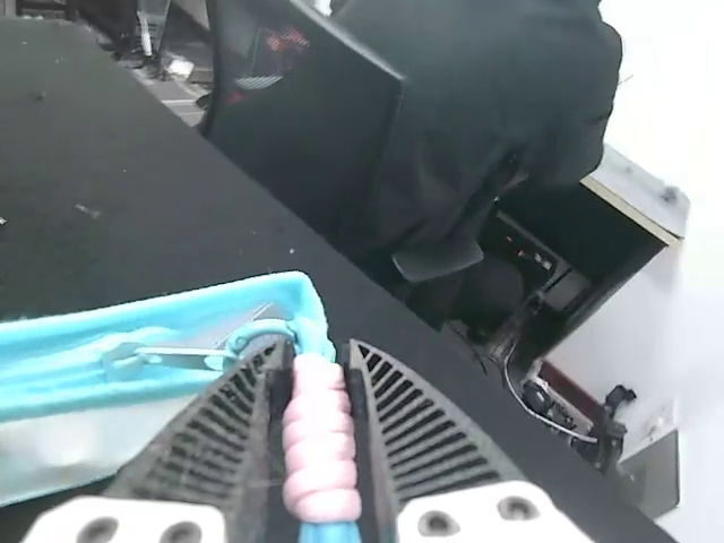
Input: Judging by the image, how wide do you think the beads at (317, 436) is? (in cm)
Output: 1.5 cm
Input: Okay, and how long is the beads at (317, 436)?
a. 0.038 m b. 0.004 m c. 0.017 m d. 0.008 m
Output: a
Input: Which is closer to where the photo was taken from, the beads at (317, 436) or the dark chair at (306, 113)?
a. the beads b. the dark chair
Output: a
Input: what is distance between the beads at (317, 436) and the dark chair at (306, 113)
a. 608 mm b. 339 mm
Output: a
